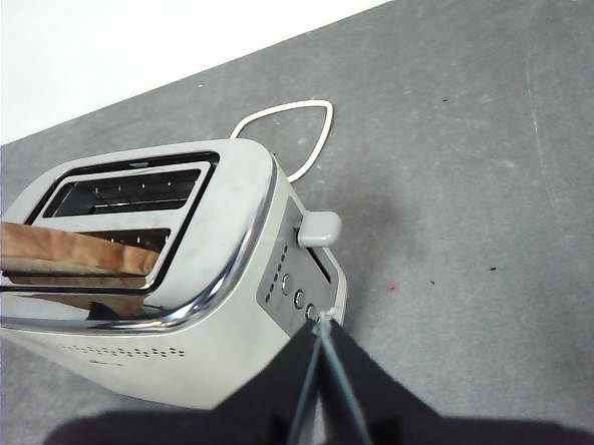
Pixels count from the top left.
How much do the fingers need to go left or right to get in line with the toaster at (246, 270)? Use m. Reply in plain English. In the left-right direction, the toaster at (246, 270) is displaced from the claw by 0.047 metres to the left.
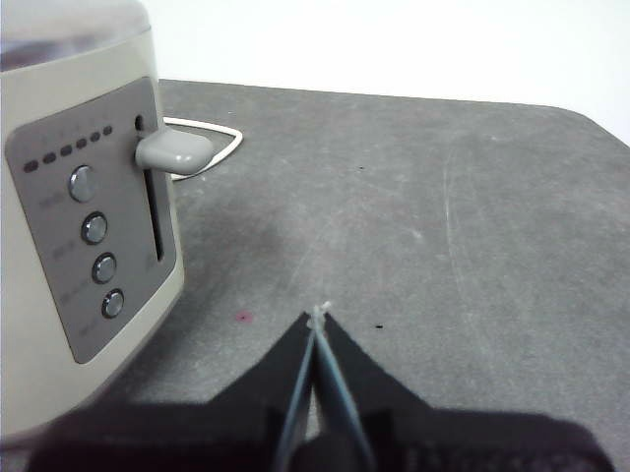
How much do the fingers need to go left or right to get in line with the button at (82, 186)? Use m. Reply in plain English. In the left-right direction, the button at (82, 186) is displaced from the claw by 0.092 metres to the left.
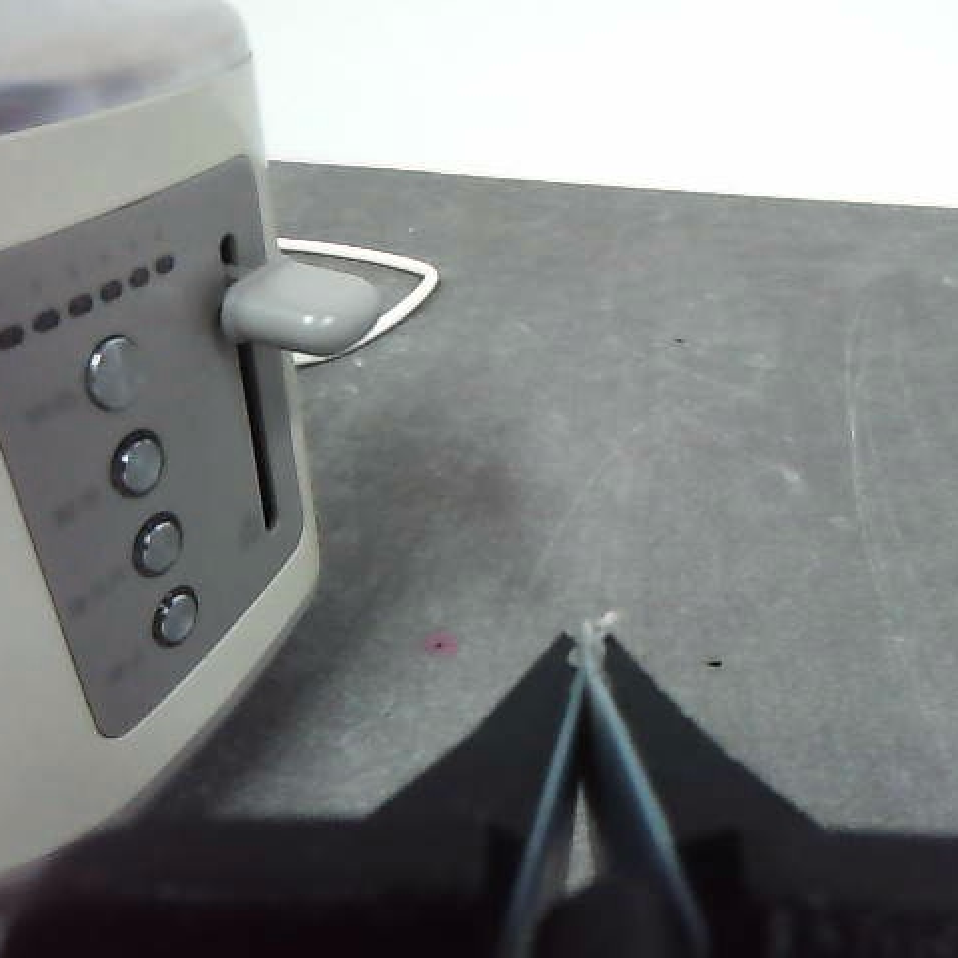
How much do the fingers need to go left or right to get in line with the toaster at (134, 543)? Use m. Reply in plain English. In the left-right direction, the toaster at (134, 543) is displaced from the claw by 0.096 metres to the left.
